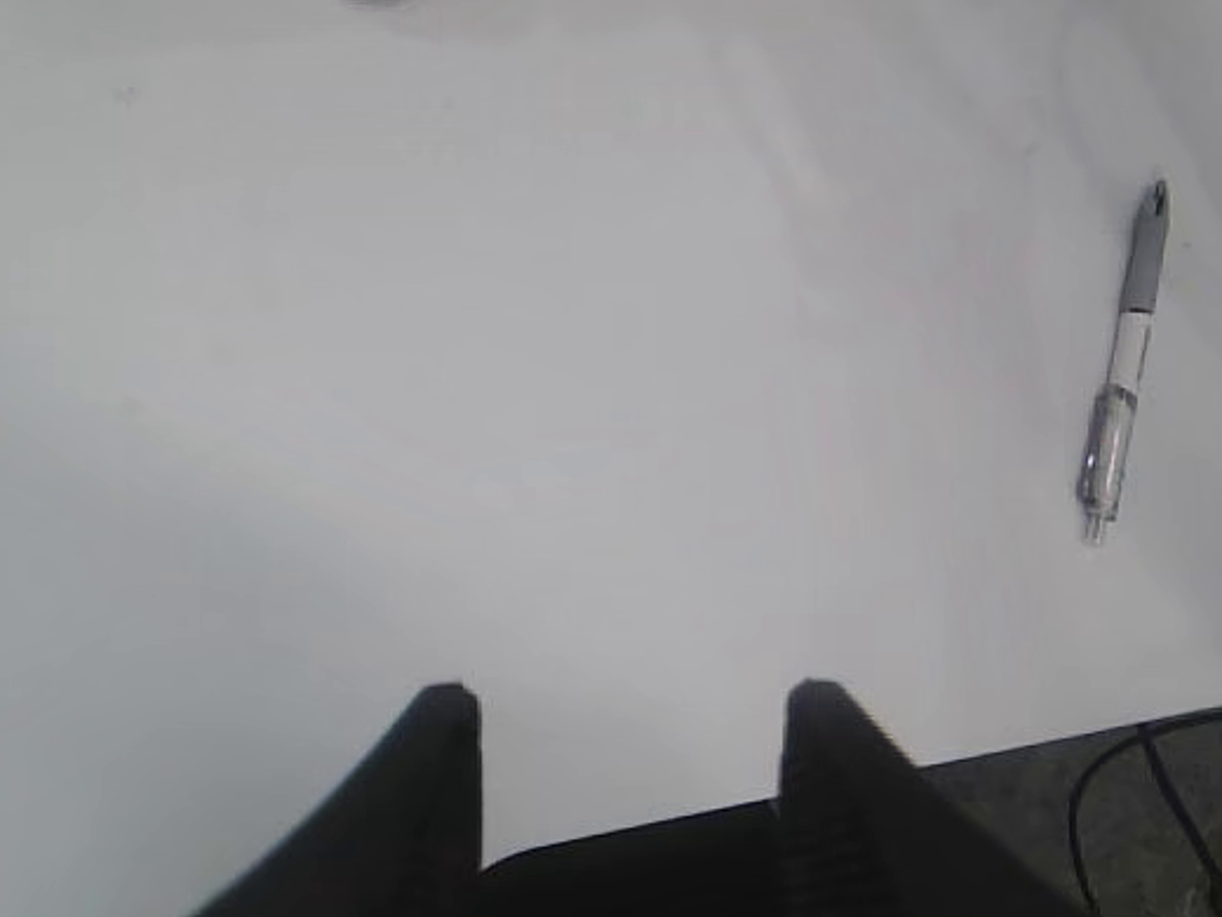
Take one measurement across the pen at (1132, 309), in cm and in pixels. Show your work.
Real size ≈ 14.7 cm
Opposite edges: (1090, 541), (1156, 182)
Size in pixels = sqrt((1156 - 1090)^2 + (541 - 182)^2) = 365 px
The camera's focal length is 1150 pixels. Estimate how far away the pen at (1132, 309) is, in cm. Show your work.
Depth = focal length * real size / size in pixels = 1150 * 14.7 / 365 = 46.3 cm
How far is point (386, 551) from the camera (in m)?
0.38
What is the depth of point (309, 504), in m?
0.38
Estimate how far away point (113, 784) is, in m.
0.36
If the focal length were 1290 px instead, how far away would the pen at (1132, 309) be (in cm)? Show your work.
Depth = focal length * real size / size in pixels = 1290 * 14.7 / 365 = 52.0 cm
